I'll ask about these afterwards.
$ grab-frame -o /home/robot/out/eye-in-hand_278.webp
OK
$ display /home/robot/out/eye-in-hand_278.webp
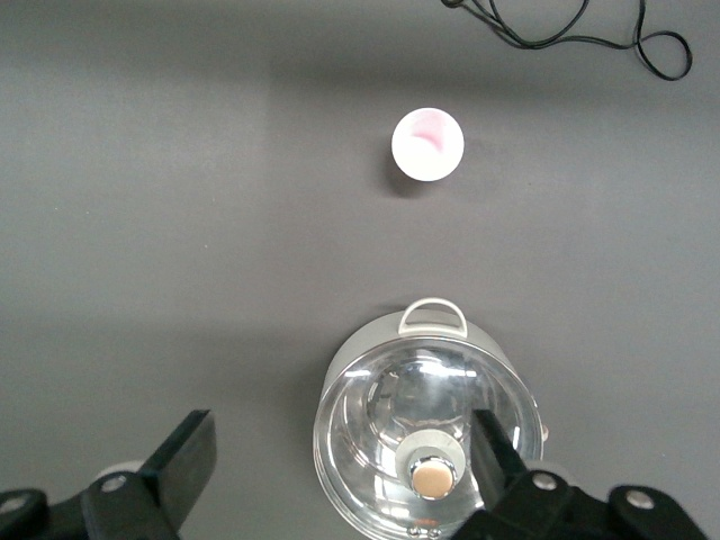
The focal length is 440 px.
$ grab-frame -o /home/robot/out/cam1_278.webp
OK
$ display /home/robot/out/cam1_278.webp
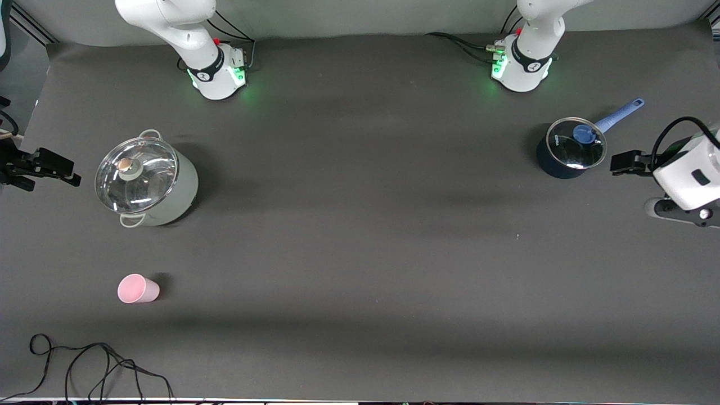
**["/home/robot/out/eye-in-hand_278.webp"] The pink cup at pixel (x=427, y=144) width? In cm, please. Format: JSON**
{"value_cm": 8.0}

